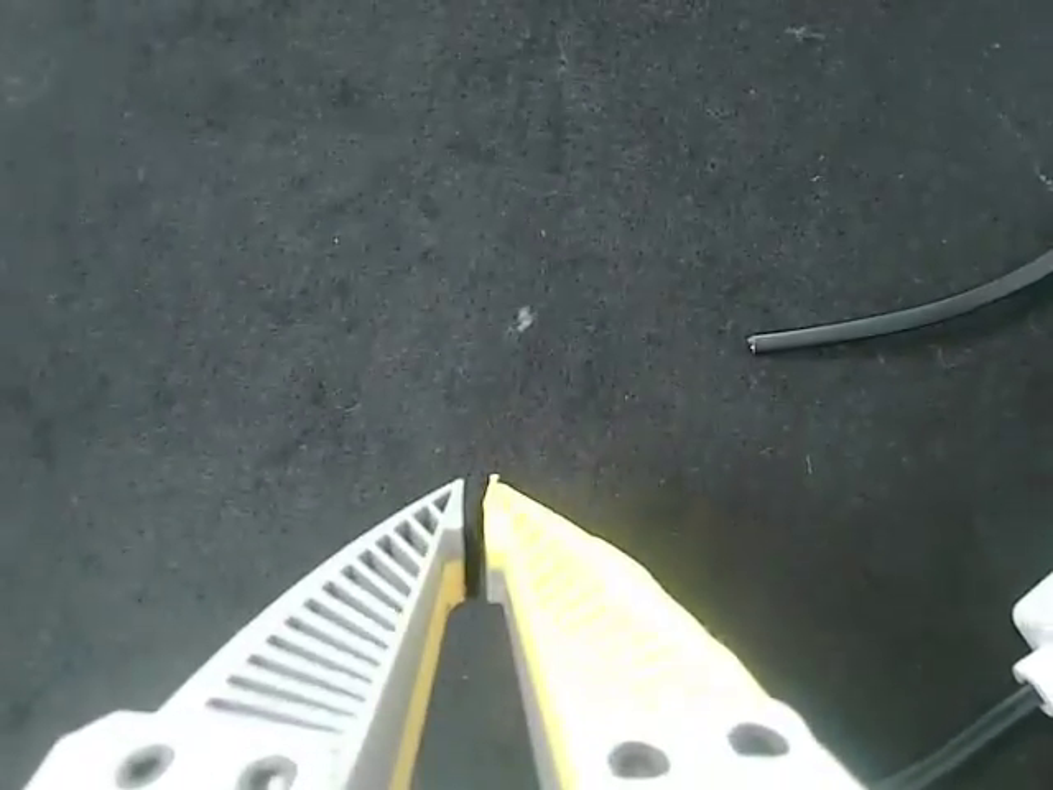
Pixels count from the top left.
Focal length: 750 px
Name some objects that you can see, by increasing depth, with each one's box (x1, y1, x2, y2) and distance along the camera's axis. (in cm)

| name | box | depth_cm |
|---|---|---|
| white plastic connector | [1014, 574, 1053, 716] | 15.5 |
| black cable | [872, 685, 1043, 790] | 15.9 |
| black cable | [747, 250, 1053, 354] | 18.0 |

